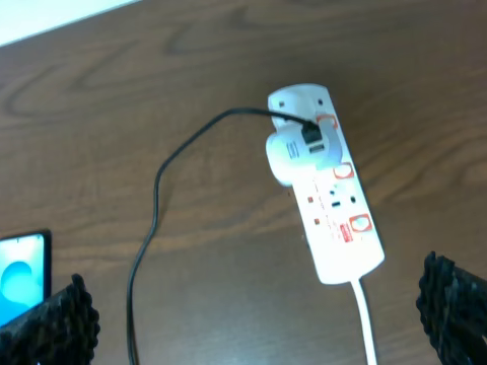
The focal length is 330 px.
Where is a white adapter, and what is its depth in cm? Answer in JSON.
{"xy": [315, 168], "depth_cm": 30.1}
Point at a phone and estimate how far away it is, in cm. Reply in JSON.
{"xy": [19, 270], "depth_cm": 37.9}
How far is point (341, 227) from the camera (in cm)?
31.5
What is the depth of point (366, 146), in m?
0.356
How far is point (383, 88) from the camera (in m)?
0.367
